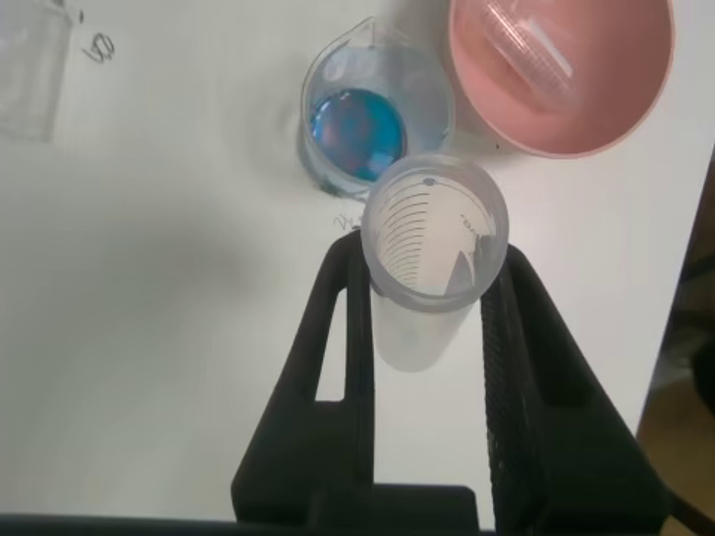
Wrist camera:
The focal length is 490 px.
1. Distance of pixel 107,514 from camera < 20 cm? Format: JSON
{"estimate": false}
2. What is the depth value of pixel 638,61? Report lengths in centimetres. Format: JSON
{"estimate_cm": 31.4}
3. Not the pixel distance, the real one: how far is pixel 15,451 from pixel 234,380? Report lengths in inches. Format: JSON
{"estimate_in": 6.0}
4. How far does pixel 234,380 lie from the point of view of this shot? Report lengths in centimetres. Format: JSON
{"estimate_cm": 35.4}
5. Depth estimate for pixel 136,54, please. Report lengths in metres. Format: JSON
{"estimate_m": 0.327}
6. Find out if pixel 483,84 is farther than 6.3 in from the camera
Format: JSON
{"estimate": true}
